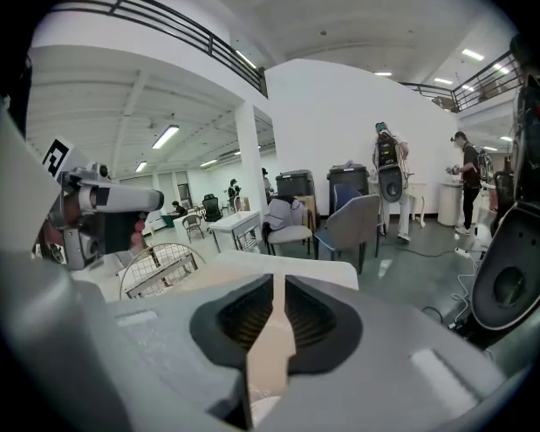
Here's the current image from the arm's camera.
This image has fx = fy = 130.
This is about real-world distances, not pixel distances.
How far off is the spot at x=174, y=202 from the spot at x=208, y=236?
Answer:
8.0 ft
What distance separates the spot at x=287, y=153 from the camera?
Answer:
8.2 ft
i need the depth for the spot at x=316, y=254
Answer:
4.2 ft
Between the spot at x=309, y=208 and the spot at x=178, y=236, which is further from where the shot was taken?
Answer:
The spot at x=178, y=236
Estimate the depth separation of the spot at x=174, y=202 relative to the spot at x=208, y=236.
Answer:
3.1 ft
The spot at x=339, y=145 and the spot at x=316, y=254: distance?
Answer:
6.5 ft
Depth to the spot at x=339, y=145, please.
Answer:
6.6 ft
